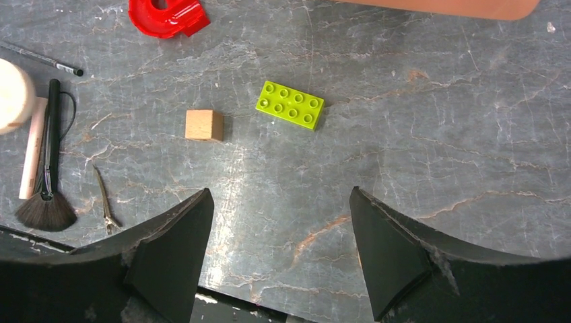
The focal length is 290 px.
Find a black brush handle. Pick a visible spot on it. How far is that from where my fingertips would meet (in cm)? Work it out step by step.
Where the fingertips would meet: at (281, 195), depth ≈ 15.0 cm
Black brush handle: at (54, 100), depth ≈ 35.7 cm
Forward = object depth - fingertip depth = 35.7 - 15.0 = 20.7 cm
Right of the fingertips ≈ -28.3 cm
Down from the fingertips ≈ -9.3 cm
Total distance = √(forward² + right² + down²) = √(20.7² + (-28.3)² + (-9.3)²) = 36.3 cm
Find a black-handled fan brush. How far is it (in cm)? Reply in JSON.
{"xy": [44, 213], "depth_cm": 35.5}
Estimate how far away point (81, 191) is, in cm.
35.7
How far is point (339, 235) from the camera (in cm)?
29.6
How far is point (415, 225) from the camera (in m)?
0.096
